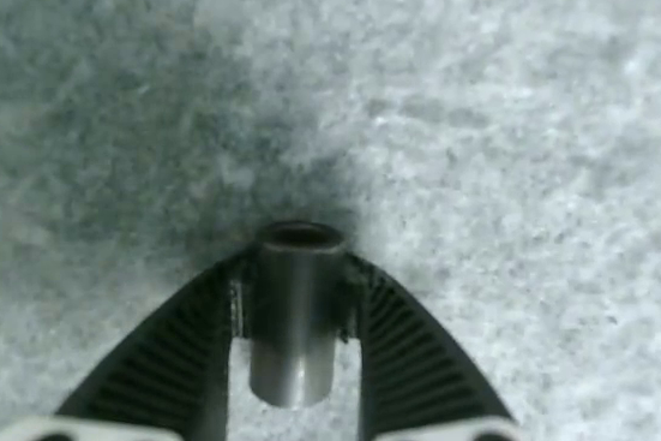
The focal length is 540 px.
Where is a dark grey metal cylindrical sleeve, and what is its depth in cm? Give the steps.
Location: (300, 255)
Opposite edges: (287, 406), (303, 223)
Apparent size = sqrt((303 - 287)^2 + (406 - 223)^2) = 184 px
True size ≈ 3.5 cm
Depth = focal length * true size / apparent size = 540 * 3.5 / 184 = 10.3 cm
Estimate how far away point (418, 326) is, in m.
0.097
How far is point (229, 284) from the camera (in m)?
0.106
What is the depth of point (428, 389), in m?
0.085
